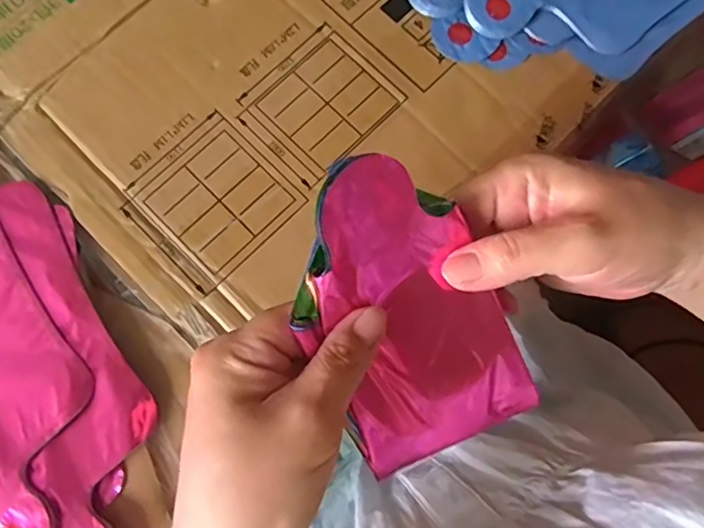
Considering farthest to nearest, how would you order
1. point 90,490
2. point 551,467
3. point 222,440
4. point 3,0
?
point 3,0 > point 551,467 > point 90,490 > point 222,440

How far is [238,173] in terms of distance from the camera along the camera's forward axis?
0.331 m

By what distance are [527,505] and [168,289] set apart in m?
0.225

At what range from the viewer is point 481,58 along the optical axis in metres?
0.357

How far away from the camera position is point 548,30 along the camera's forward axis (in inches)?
14.26

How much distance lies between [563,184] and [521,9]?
0.549 ft

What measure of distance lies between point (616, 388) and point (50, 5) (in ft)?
1.568

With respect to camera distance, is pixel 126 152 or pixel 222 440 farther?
pixel 126 152

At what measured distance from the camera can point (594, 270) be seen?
229mm

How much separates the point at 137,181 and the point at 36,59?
105 millimetres

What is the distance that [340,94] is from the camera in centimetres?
34.7

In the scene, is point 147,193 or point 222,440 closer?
point 222,440

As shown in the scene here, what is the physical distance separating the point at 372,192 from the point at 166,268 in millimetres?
155

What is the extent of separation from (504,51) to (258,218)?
186 millimetres

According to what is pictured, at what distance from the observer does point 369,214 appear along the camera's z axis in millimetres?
219

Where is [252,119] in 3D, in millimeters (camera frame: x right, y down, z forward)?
(-61, -88, 340)

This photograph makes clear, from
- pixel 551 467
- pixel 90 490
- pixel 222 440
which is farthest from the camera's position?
pixel 551 467

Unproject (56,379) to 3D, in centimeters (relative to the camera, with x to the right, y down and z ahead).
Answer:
(-15.7, 6.1, 28.6)

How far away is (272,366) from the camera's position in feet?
0.702

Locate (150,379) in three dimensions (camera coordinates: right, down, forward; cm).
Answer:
(-11.2, 6.4, 30.2)

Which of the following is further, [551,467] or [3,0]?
[3,0]

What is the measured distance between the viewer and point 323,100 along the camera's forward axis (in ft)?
1.132

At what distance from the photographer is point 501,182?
0.822ft
